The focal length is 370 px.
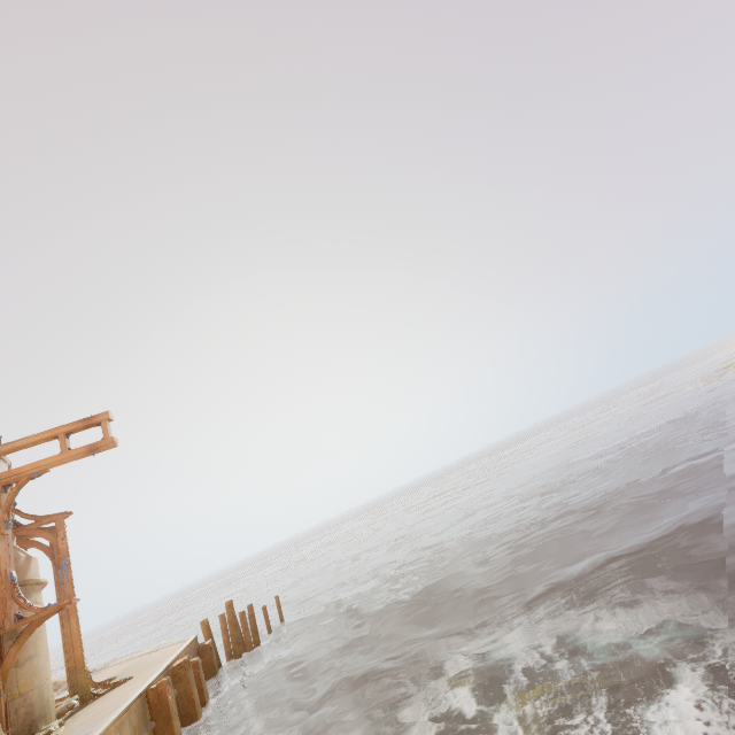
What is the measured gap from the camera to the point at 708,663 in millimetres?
5059

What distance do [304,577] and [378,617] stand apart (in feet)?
83.0

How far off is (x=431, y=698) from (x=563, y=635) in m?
3.05

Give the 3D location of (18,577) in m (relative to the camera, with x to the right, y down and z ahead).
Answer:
(-8.77, 5.28, 9.25)

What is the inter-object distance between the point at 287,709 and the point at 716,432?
22401 millimetres

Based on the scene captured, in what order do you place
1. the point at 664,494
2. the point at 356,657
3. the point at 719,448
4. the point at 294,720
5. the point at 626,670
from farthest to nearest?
the point at 719,448
the point at 664,494
the point at 356,657
the point at 294,720
the point at 626,670

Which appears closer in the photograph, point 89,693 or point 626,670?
point 626,670

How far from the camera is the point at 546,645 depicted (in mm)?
7621

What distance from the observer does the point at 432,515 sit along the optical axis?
3850 centimetres

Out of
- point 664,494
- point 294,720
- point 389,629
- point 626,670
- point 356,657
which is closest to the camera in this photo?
point 626,670

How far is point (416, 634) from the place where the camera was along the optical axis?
1109 cm

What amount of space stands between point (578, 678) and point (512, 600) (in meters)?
4.50

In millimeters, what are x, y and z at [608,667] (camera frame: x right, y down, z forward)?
(3920, 4894, 5988)

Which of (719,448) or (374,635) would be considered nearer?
(374,635)

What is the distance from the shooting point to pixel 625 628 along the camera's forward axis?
688 cm

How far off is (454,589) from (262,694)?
7.20 meters

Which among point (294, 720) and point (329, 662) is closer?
point (294, 720)

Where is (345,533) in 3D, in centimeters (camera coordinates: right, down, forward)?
(-457, 3384, 7494)

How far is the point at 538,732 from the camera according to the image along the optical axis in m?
4.88

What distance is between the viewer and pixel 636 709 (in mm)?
4773

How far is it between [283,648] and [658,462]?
19.5 metres

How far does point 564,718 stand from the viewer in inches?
193

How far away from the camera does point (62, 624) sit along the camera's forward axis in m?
11.1
